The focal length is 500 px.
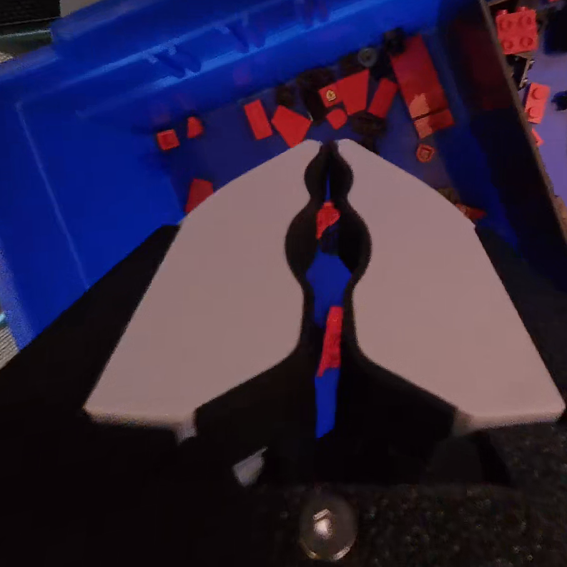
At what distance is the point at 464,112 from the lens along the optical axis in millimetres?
198

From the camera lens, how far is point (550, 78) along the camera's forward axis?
18.9cm

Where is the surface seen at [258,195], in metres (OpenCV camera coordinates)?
(-0.005, -0.019, 0.102)

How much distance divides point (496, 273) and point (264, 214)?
44 millimetres

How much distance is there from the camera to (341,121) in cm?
20.4

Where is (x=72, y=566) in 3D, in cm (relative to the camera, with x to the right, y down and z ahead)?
(-1.9, 2.5, 5.6)

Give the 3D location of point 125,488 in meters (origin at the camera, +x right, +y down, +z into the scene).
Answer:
(-0.017, 0.022, 0.064)

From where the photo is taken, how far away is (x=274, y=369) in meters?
0.07

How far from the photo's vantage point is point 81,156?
16.9 centimetres

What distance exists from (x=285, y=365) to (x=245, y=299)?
0.046 feet

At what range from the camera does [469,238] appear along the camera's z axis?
89 millimetres

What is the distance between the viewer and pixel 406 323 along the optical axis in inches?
3.02

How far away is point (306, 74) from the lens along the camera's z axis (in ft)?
0.65

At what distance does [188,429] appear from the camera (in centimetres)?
6.9
